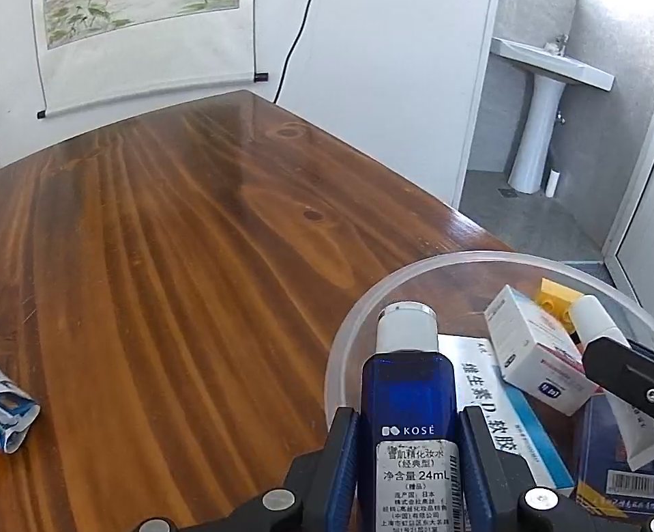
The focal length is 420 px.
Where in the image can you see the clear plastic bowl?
(357, 328)

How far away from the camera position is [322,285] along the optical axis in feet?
0.981

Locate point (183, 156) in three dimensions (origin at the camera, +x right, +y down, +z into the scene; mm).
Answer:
(-184, -139, 497)

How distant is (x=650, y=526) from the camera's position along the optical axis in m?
0.049

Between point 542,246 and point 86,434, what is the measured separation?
1851mm

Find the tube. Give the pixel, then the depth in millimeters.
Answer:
[596,321], 150 millimeters

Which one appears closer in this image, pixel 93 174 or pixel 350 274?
pixel 350 274

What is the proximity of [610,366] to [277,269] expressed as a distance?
0.770 ft

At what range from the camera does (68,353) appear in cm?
24.8

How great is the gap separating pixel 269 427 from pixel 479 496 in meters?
0.153

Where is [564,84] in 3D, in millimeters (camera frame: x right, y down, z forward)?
(1120, -946, 1705)

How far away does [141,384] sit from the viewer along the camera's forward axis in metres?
0.230

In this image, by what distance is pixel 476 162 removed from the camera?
7.203 feet

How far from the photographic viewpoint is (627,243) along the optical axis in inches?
54.50

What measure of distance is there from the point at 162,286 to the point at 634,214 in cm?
171.3

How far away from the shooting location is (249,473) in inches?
7.36

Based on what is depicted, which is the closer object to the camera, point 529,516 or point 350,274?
point 529,516

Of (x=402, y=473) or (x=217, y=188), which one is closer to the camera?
(x=402, y=473)

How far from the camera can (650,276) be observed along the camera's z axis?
118.6cm

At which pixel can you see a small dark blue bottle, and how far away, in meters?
(408, 403), 0.108 meters
